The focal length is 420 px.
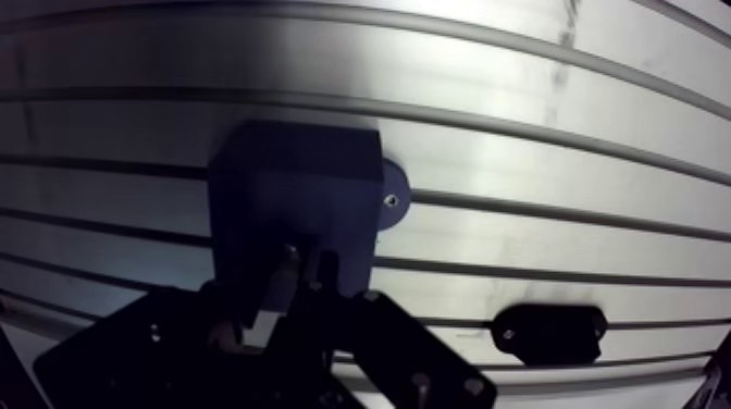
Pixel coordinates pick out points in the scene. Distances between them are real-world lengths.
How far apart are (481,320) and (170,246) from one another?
23.1cm

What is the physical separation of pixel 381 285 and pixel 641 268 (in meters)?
0.21

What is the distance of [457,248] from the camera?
0.27m

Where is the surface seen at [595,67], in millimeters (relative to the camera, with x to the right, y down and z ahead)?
(140, -88, 209)

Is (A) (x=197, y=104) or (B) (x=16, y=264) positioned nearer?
(A) (x=197, y=104)

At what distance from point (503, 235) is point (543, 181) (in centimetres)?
4.4

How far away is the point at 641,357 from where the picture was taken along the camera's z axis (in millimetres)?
328

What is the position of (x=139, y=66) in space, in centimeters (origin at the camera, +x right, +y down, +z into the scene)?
(-12.9, -8.7, 20.8)

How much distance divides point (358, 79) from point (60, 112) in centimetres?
19.9

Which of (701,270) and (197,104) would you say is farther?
(701,270)

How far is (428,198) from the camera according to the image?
252mm

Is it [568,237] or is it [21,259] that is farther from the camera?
[21,259]

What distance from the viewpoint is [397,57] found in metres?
0.21

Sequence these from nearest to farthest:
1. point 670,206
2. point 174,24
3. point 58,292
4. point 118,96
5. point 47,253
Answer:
point 174,24 → point 118,96 → point 670,206 → point 47,253 → point 58,292

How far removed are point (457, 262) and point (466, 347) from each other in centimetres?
8.6

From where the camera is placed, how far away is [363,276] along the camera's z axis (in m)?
0.19

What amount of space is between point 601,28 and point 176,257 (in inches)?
12.24

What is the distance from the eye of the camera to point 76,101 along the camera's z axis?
21.6cm

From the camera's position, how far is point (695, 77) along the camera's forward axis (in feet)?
0.66

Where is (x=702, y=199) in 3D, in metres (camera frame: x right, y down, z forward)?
(0.265, -0.013, 0.243)

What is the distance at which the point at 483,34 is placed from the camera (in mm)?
204

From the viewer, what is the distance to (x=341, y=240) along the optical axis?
0.18 metres

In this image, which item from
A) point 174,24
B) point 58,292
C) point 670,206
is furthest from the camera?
point 58,292
